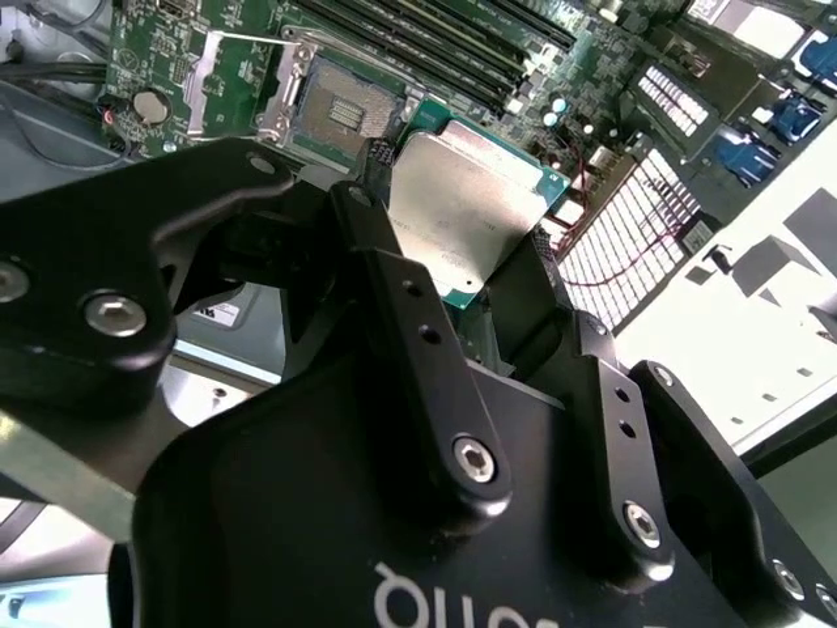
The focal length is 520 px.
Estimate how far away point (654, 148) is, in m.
0.290
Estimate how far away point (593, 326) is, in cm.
12.8
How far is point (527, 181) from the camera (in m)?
0.143
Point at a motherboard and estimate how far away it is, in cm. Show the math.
Location: (311, 77)
Edges: (107, 86), (624, 86)
Size in pixels = 624 - 107 = 517 px
Actual size: about 31.8 cm
Depth = focal length * actual size / size in pixels = 520 * 31.8 / 517 = 32.0 cm
